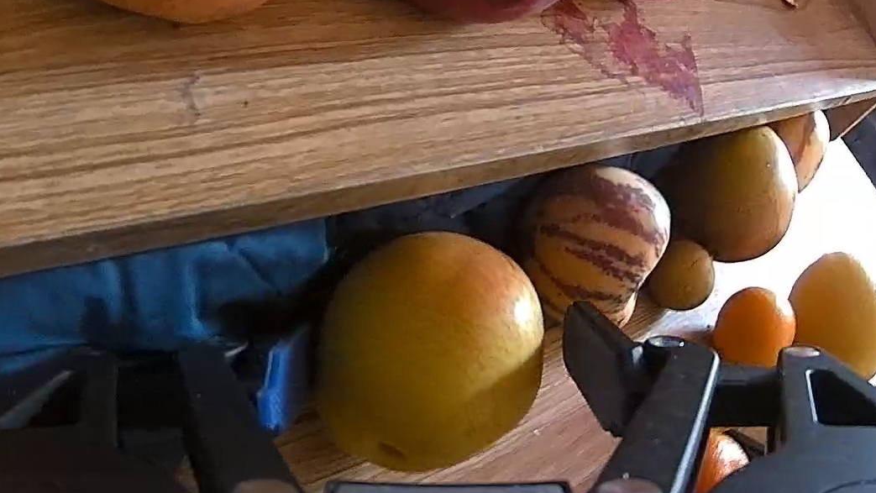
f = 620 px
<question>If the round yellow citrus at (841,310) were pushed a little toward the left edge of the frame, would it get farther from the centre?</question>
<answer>no</answer>
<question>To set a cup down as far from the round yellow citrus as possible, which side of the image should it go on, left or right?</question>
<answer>left</answer>
